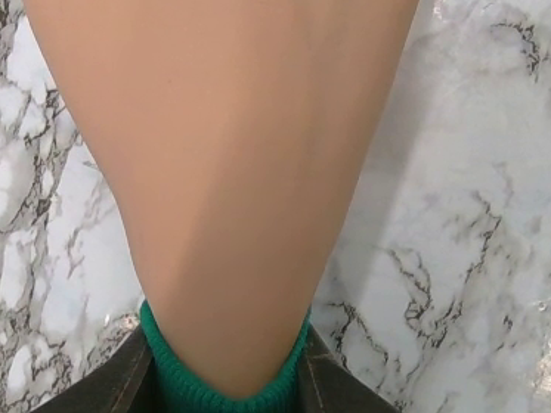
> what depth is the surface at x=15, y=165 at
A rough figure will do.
0.22 metres
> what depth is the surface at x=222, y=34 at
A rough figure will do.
0.11 metres
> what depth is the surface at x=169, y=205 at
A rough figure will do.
0.11 metres
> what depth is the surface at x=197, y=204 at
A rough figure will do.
0.11 metres
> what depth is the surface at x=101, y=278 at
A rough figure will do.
0.22 metres
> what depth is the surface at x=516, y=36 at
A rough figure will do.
0.18 metres
